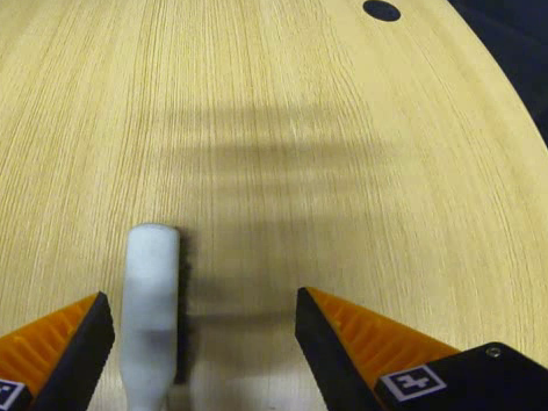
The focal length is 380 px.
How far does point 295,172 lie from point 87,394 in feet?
0.74

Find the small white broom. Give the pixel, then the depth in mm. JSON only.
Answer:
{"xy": [150, 326], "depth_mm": 198}

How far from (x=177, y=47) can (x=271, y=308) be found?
0.29m

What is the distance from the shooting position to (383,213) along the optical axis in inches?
10.98

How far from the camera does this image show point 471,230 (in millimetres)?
277

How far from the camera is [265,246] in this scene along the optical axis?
261mm

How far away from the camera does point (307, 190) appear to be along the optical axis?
0.925 ft

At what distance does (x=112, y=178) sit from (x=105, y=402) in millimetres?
195

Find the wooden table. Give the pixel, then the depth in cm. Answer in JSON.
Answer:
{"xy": [258, 95], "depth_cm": 31.6}

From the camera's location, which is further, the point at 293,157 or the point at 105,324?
the point at 293,157

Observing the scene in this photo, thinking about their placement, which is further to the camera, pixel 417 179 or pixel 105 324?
pixel 417 179

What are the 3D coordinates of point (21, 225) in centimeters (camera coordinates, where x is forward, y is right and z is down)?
(24.4, -19.4, 2.7)

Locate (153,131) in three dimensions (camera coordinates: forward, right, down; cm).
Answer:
(29.2, -10.0, -6.9)

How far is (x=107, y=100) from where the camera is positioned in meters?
0.30

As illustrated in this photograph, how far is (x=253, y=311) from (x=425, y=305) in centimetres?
12.5

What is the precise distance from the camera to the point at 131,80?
0.31 metres

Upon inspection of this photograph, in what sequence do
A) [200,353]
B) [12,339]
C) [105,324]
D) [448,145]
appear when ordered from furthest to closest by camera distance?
[448,145] → [200,353] → [105,324] → [12,339]

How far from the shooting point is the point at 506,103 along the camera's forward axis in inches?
13.29

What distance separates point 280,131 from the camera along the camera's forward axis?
30.2 cm
